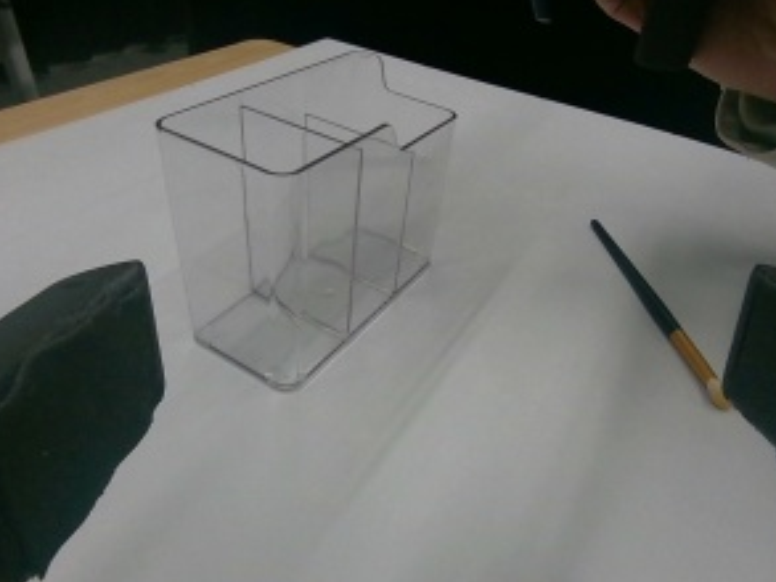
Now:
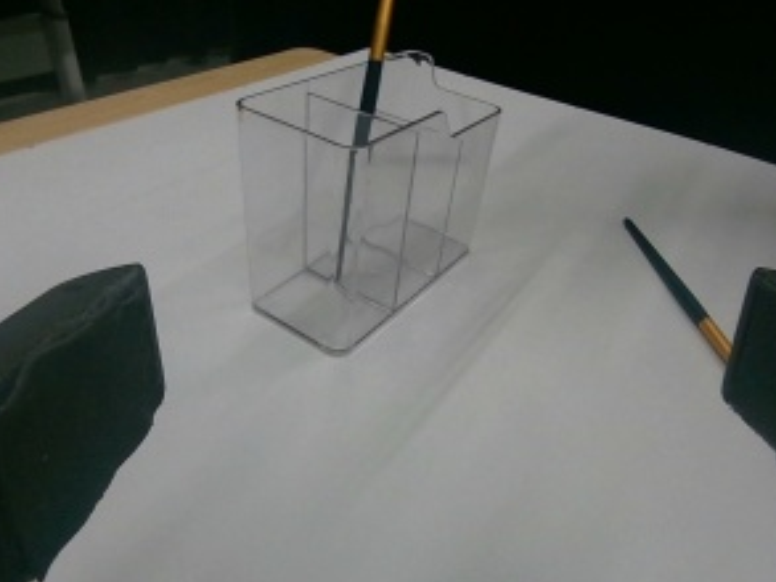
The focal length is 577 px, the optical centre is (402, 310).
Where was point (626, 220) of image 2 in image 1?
[593, 222]
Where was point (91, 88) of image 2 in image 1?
[43, 81]
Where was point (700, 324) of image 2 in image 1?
[671, 335]
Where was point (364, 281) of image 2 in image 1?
[315, 303]
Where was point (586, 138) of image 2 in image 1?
[552, 133]
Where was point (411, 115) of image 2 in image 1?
[359, 124]
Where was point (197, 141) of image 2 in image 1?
[139, 147]
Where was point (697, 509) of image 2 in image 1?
[672, 546]
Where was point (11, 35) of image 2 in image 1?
out of view
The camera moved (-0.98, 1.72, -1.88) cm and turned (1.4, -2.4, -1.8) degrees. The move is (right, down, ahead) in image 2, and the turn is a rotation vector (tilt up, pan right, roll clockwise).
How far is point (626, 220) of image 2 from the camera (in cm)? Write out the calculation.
Same point in image 1: (593, 222)
Lens distortion: small
Corrected for the turn = (593, 222) rotated by (-1.4, 2.4, 1.8) degrees = (622, 242)
Parallax in y = 242 - 220 = 22 px
Pixels from centre = 242 - 310 = -68 px
Depth = (focal length * move down - pixels from centre * move ahead) / parallax = (577 * 1.72 - (-68) * (-1.88)) / 22 = (992.44 - 127.84) / 22 = 864.6 / 22 = 39.3 cm
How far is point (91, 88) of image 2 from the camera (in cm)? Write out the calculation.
Same point in image 1: (43, 81)
Lens distortion: small
Corrected for the turn = (43, 81) rotated by (-1.4, 2.4, 1.8) degrees = (86, 92)
Parallax in x = 86 - 91 = -5 px, too small to triangulate
Depth ≈ 218.5 cm
